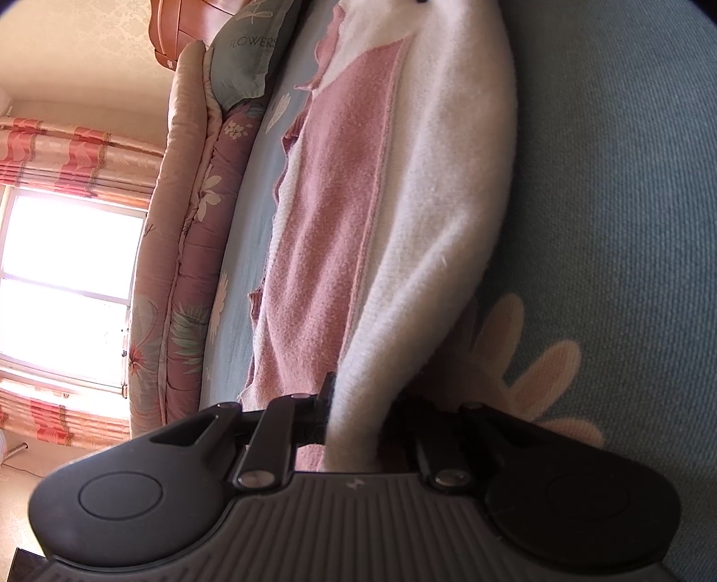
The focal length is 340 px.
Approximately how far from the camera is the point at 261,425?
82 mm

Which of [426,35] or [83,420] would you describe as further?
[83,420]

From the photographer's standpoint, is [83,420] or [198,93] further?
[83,420]

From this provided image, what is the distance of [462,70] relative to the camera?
3.91 inches

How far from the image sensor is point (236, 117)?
715mm

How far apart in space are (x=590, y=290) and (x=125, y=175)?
250.3cm

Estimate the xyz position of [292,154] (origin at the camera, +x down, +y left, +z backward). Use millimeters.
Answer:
(-128, 53, -266)

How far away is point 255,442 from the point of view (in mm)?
74

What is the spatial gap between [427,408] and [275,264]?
16.9 centimetres

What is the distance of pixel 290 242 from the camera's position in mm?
218

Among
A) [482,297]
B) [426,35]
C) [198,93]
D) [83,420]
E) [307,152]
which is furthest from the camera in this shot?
[83,420]

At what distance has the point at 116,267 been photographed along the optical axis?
1.981 meters

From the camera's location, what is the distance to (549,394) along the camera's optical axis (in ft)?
0.263

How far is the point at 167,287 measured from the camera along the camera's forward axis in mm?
730

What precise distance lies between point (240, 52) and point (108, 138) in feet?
6.173

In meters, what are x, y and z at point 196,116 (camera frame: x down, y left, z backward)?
(-0.486, 0.412, -0.703)

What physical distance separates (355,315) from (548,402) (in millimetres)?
86

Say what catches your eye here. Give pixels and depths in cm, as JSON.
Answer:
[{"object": "rolled quilt", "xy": [179, 269], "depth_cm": 74.3}, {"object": "bed", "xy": [628, 202], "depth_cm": 6.4}, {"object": "pink-and-white sweater", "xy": [381, 202], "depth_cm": 14.8}]
